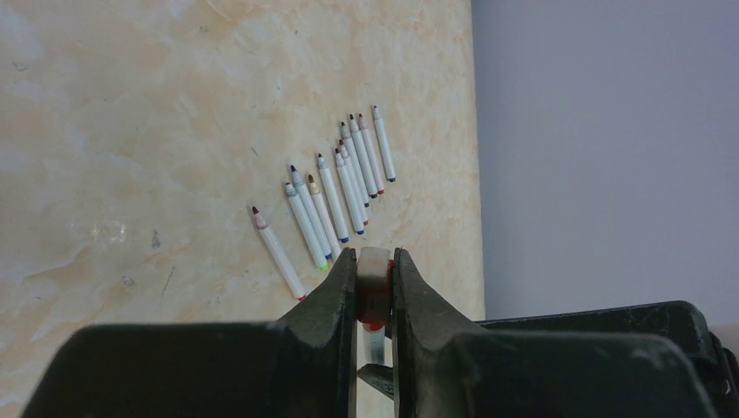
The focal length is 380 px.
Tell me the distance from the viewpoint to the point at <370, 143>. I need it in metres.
0.386
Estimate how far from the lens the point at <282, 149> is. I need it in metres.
0.293
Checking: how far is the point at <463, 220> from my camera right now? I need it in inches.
24.9
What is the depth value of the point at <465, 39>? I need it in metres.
0.649
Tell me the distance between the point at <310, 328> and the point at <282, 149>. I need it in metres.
0.238
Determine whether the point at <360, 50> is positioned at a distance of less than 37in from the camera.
yes
